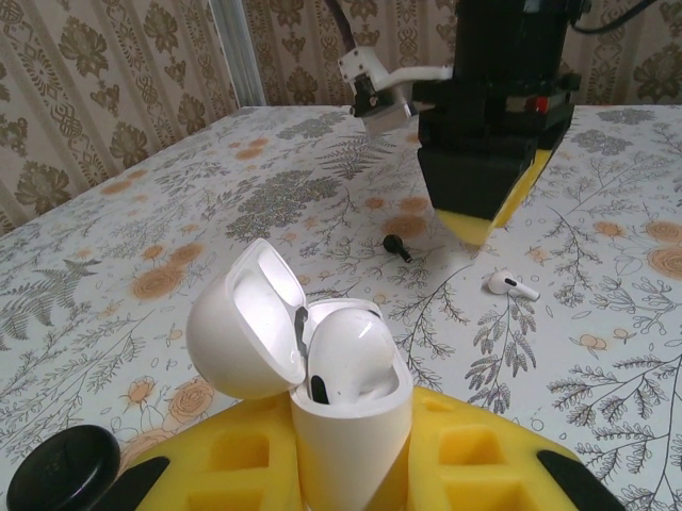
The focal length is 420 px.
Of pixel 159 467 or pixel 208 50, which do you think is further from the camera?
pixel 208 50

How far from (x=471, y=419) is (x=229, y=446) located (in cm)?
4.3

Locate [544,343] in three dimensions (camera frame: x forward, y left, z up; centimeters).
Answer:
(24.6, -11.9, -5.2)

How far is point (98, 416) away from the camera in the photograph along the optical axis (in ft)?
0.814

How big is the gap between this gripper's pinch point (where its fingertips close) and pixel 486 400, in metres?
0.153

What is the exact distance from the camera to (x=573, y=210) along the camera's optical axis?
35.6 cm

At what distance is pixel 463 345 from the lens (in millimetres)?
253

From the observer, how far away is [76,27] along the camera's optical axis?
534 mm

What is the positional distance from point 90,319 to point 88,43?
0.429m

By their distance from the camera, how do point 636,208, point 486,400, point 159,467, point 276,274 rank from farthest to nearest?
1. point 636,208
2. point 486,400
3. point 276,274
4. point 159,467

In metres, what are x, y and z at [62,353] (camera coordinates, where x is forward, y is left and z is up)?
(0.298, 0.205, -0.071)

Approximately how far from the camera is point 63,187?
54.6 centimetres

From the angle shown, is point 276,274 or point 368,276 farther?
point 368,276

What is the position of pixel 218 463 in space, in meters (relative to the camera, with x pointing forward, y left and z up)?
(0.072, 0.022, -0.036)

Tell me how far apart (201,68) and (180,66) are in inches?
1.97

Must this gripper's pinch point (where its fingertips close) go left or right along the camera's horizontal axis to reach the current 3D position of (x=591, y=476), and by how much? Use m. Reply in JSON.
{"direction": "right", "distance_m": 0.032}

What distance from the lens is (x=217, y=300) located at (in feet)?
0.208

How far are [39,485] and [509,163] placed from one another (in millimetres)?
280

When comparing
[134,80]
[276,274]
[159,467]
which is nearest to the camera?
[159,467]

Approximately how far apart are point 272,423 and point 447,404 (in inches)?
1.33

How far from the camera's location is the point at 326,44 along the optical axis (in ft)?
2.360

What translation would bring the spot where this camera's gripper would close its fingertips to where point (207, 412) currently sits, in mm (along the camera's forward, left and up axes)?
(146, 82, -57)

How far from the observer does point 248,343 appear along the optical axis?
0.199ft

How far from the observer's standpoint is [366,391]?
69mm

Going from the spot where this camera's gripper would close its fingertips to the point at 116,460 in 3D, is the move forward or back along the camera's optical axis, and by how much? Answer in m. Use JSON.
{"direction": "forward", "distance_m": 0.117}

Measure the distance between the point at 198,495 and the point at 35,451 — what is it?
215 millimetres
